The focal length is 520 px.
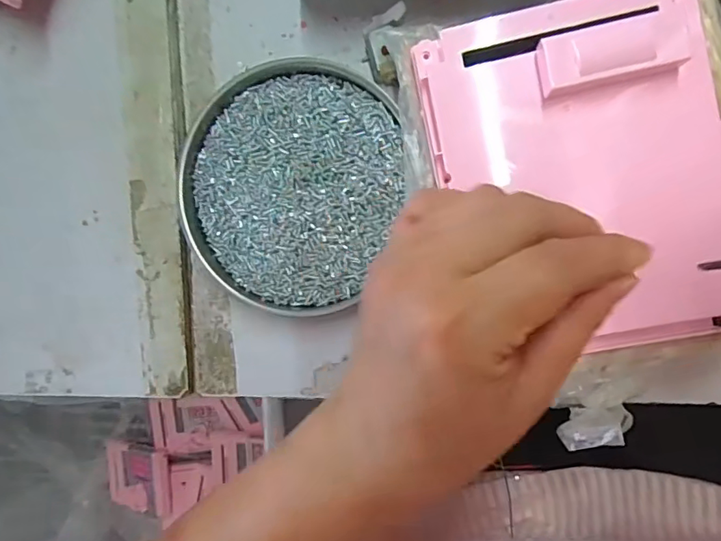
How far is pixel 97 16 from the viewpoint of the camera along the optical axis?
0.315 meters

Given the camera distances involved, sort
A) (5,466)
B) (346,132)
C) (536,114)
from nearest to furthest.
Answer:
(536,114), (346,132), (5,466)

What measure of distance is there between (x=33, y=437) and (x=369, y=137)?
1117mm

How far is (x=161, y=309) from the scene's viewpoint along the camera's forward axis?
32.2 cm

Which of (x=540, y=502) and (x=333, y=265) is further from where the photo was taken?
(x=540, y=502)

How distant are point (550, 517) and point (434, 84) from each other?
0.279m

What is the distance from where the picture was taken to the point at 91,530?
105.7 centimetres

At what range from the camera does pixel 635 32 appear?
0.207m

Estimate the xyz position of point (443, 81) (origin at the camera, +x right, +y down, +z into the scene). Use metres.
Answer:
(0.038, -0.086, 0.235)

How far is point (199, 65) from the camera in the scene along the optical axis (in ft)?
1.028

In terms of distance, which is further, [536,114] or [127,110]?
[127,110]

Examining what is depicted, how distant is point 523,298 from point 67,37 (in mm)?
317

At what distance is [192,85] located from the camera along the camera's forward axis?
316 millimetres

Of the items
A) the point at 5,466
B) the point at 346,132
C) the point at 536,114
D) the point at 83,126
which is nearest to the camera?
the point at 536,114

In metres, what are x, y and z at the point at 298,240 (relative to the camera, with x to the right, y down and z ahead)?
(-0.034, -0.016, 0.290)

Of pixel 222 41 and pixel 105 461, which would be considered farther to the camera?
pixel 105 461

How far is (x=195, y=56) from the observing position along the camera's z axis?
313 mm

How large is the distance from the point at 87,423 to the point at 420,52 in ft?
3.961

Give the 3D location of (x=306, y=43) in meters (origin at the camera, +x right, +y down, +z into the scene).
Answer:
(-0.031, -0.131, 0.302)

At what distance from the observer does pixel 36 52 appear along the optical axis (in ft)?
1.064

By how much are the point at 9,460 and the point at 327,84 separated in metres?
1.109

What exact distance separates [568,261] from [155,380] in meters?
0.262

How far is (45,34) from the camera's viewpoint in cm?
32.3
